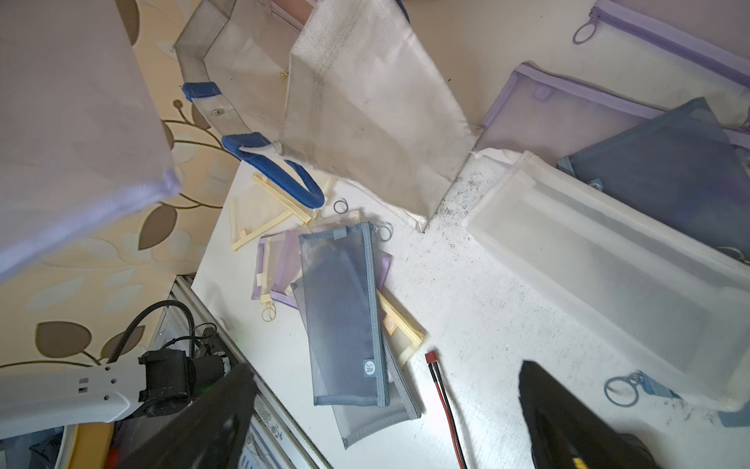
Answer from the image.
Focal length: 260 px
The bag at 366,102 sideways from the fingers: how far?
1.5 centimeters left
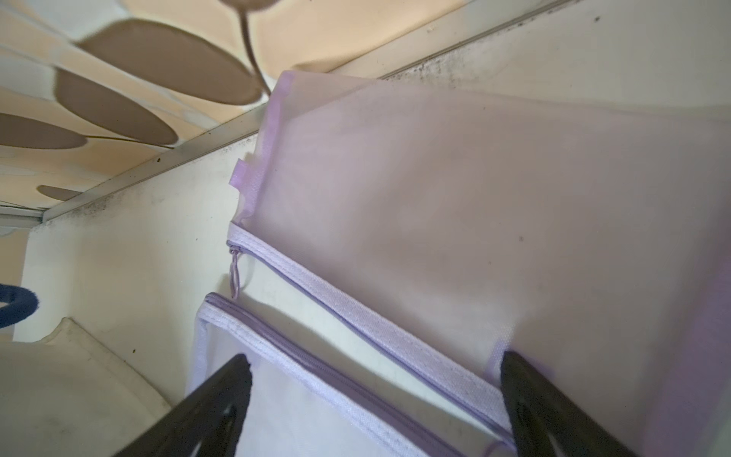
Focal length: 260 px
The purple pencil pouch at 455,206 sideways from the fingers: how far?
3.7 centimeters right
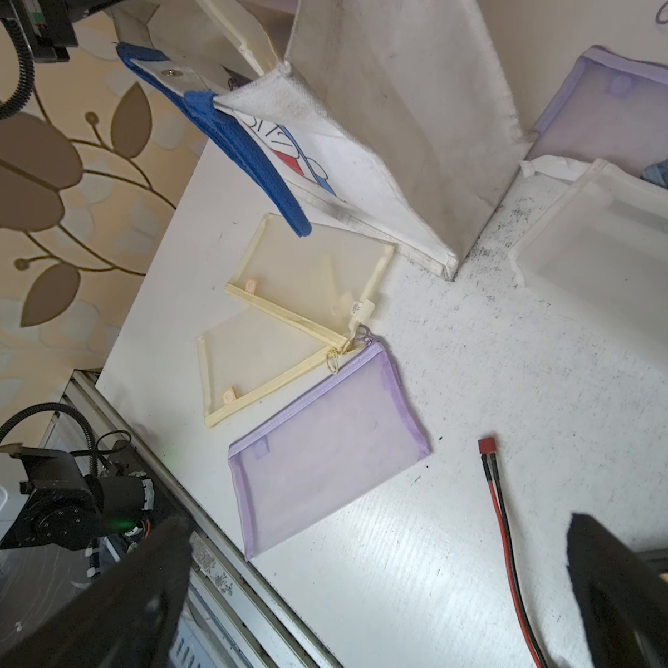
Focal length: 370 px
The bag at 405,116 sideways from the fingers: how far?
2.2 centimeters right
